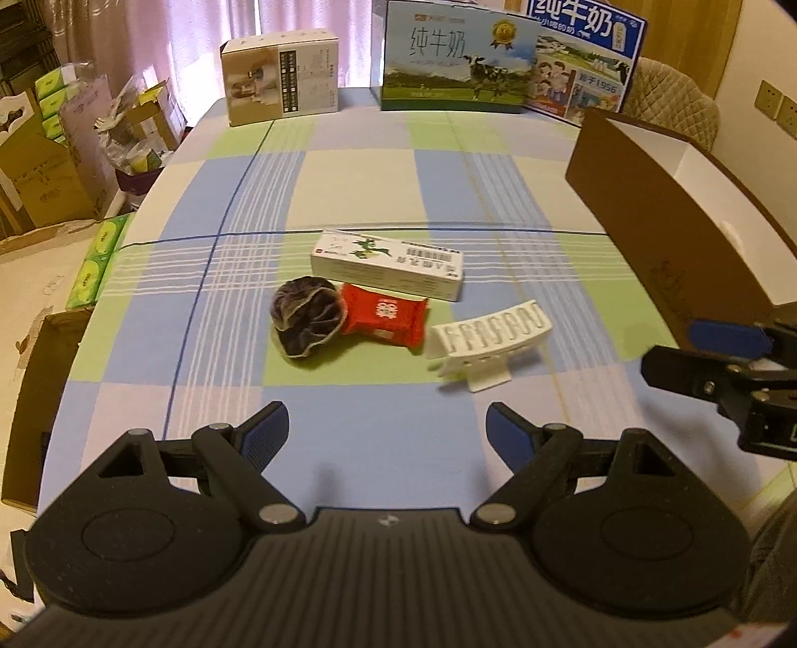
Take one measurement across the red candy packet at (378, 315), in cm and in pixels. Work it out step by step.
Actual size ≈ 5.7 cm
Endpoints: (348, 309), (423, 324)
Size in pixels = √((423 − 348)² + (324 − 309)²) = 76 px
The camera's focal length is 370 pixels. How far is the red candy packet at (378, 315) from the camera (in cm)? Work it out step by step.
Depth = focal length × actual size ÷ size in pixels = 370 × 5.7 ÷ 76 = 27.8 cm
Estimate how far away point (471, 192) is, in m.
0.415
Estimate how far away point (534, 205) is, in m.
0.409
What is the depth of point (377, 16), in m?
0.451
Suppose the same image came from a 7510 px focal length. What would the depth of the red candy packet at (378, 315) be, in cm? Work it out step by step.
Depth = focal length × actual size ÷ size in pixels = 7510 × 5.7 ÷ 76 = 563.2 cm
